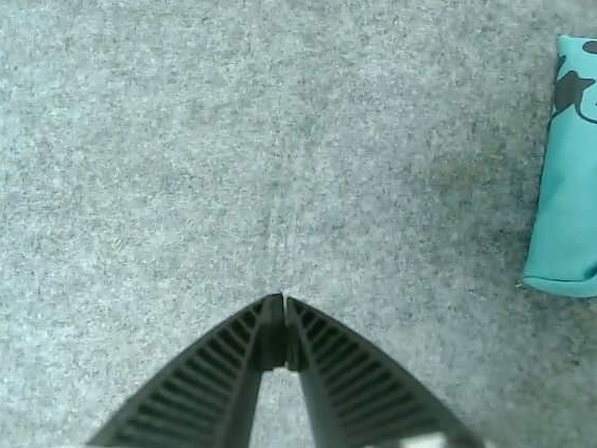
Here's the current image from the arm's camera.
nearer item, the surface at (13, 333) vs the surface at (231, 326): the surface at (231, 326)
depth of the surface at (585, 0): 27.7 centimeters
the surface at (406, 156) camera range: 28.0 centimeters
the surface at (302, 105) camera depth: 29.0 centimeters
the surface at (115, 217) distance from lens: 29.9 centimeters
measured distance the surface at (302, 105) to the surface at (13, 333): 22.8 centimeters
